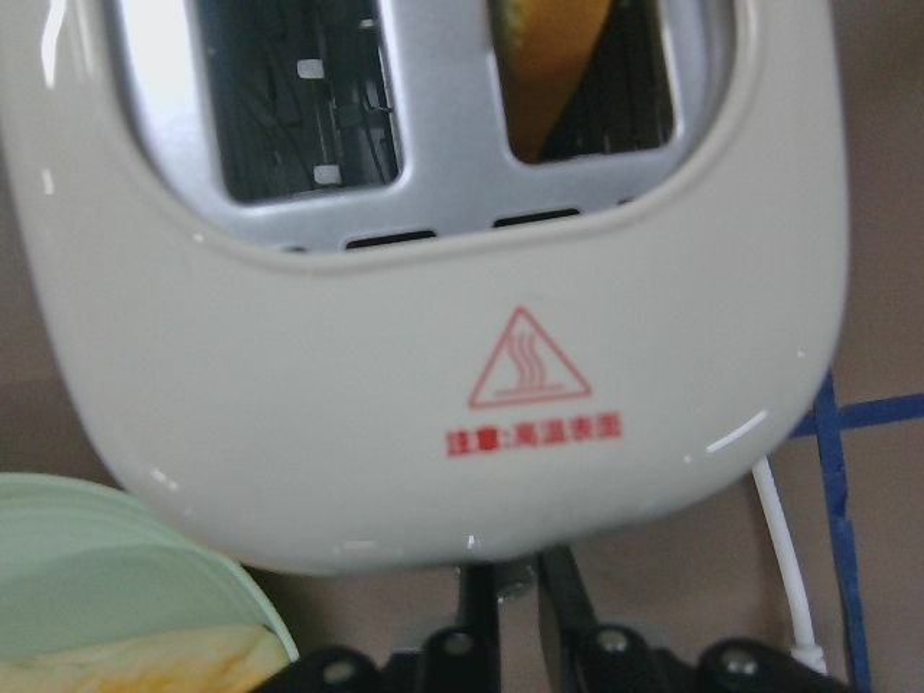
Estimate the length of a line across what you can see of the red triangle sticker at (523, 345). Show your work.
Physical size ≈ 1.4 cm
Opposite edges: (519, 308), (530, 404)
Size in pixels = √((530 - 519)² + (404 - 308)²) = 97 px
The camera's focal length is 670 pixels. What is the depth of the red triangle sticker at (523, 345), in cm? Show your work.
Depth = focal length · physical size / size in pixels = 670 · 1.4 / 97 = 9.7 cm
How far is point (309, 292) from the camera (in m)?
0.095
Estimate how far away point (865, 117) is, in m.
0.265
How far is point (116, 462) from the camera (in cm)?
9.8
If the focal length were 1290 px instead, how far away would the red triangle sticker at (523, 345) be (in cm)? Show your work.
Depth = focal length · physical size / size in pixels = 1290 · 1.4 / 97 = 18.6 cm
